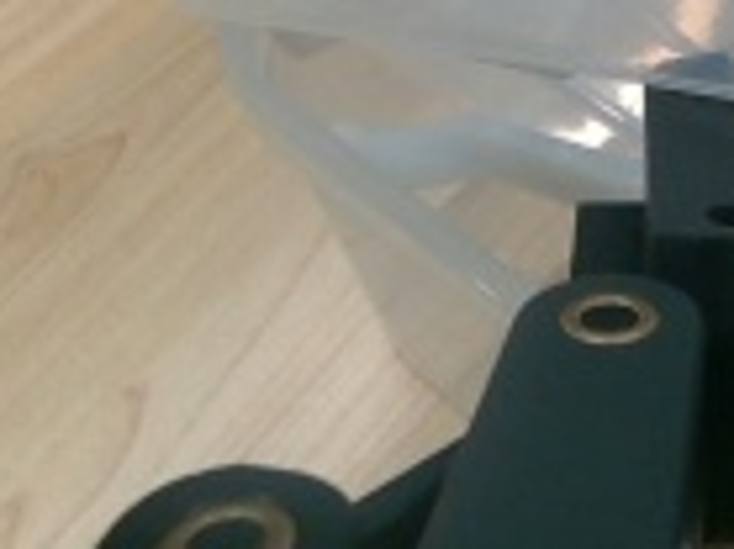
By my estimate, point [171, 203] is 31 centimetres from the camera.
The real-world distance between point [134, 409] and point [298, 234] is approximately 5 centimetres.
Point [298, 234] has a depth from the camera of 29 centimetres.
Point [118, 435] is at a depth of 28 centimetres.
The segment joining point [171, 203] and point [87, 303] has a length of 3 centimetres.
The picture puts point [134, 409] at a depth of 28 centimetres.
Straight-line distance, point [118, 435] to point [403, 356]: 6 centimetres.
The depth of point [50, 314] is 30 centimetres.
